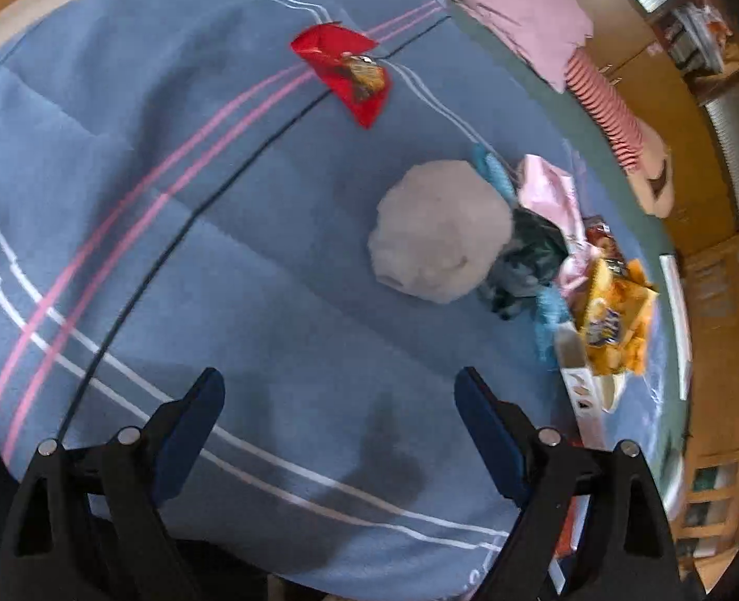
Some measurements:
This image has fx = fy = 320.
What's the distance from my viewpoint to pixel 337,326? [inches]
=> 6.1 in
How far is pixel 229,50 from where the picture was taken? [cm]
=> 15.7 cm
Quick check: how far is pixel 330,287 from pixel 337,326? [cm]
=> 2.0 cm
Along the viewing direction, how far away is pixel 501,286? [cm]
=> 19.5 cm
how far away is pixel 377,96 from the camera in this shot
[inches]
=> 7.5 in
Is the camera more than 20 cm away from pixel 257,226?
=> no
